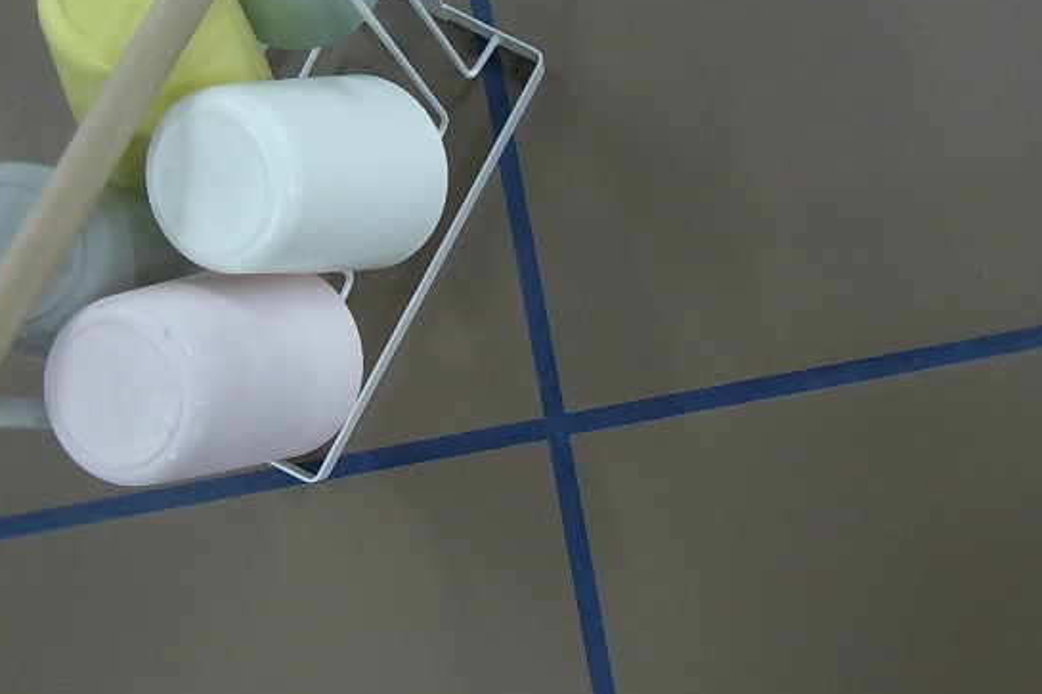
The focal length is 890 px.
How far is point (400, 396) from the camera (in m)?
0.417
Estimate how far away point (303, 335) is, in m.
0.301
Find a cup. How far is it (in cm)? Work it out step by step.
Position in the image: (199, 375)
Endpoints: (49, 405), (360, 343)
Apparent span = sqrt((360 - 49)^2 + (405 - 343)^2) = 317 px
True span: about 10.1 cm
Distance from the camera = focal length * true span / apparent span = 890 * 10.1 / 317 = 28.4 cm
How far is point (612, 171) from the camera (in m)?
0.426
